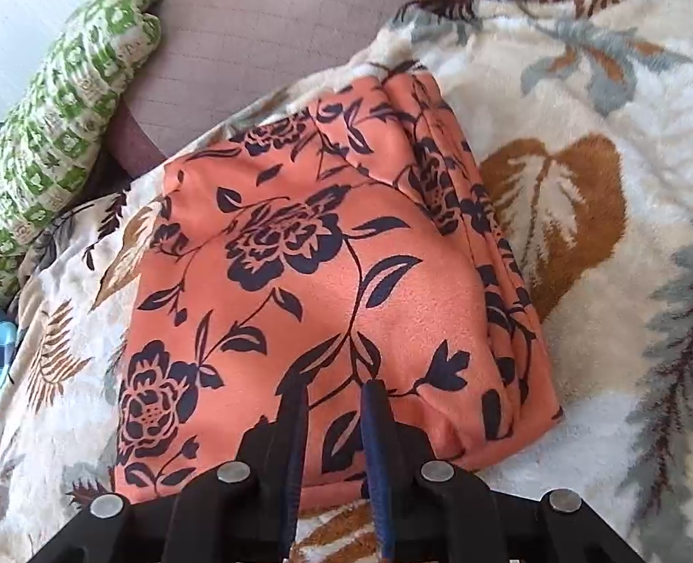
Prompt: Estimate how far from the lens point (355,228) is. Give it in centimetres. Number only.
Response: 19.2

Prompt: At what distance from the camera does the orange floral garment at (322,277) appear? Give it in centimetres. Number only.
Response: 19.3

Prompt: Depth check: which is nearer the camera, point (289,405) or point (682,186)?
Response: point (289,405)

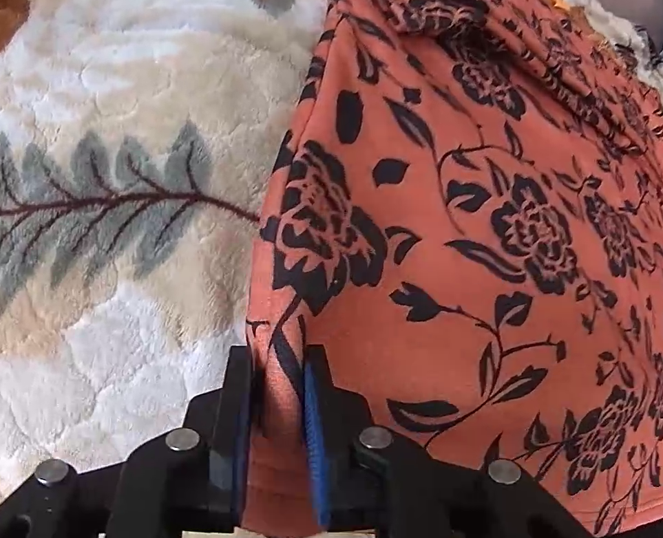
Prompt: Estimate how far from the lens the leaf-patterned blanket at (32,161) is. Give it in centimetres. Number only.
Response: 13.0

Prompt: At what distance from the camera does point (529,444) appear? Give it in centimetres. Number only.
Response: 17.8

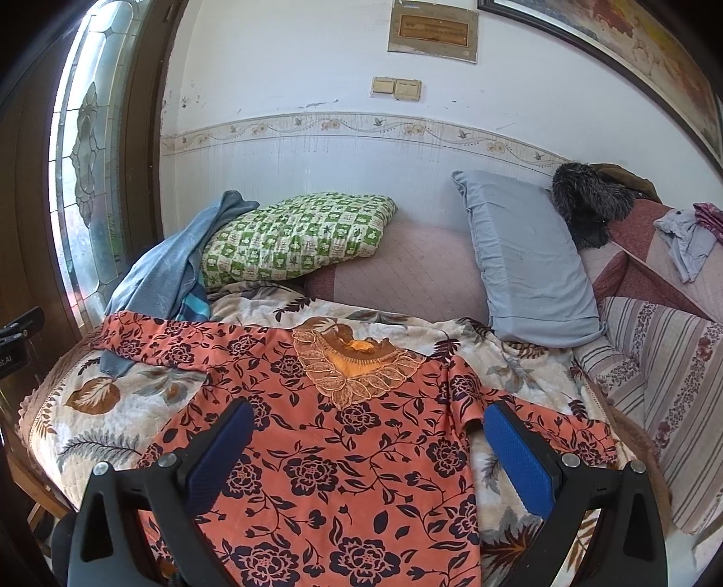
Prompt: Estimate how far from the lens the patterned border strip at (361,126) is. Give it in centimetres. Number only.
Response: 81.6

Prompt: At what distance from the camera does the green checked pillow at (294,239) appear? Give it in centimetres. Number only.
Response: 67.4

